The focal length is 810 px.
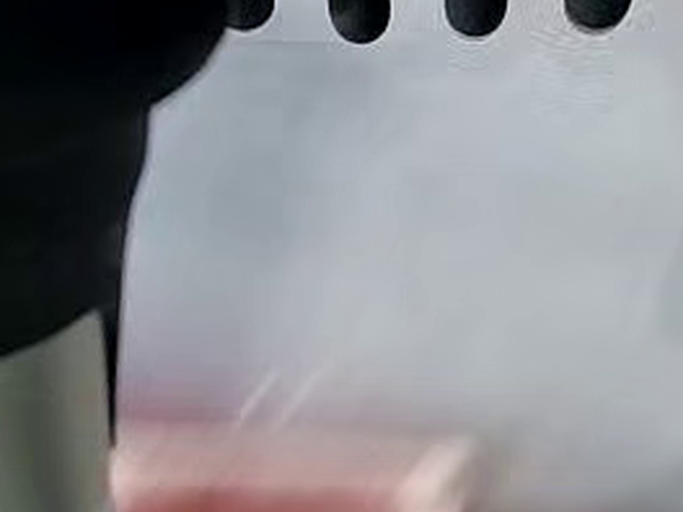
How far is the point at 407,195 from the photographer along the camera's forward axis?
0.884ft

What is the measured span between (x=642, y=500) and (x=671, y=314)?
0.315ft

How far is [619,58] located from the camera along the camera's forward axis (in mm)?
241

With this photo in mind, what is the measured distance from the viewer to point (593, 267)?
11.11 inches

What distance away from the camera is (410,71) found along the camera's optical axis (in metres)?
0.246

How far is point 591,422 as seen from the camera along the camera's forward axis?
0.320 metres

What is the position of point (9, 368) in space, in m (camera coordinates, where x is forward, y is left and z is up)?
(0.068, 0.026, -0.009)

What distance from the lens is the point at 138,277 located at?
287 millimetres

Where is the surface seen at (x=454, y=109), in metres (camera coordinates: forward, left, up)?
(0.252, -0.036, 0.046)

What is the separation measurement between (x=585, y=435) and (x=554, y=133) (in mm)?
133

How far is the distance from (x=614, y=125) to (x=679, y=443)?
0.147m

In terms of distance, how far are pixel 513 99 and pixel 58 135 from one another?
208 millimetres

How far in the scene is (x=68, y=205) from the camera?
0.065 m

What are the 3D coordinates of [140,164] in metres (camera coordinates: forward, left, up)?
(0.075, 0.018, 0.008)

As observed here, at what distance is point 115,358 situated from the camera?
0.083m

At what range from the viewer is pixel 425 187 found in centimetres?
26.7

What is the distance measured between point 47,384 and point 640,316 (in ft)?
0.850
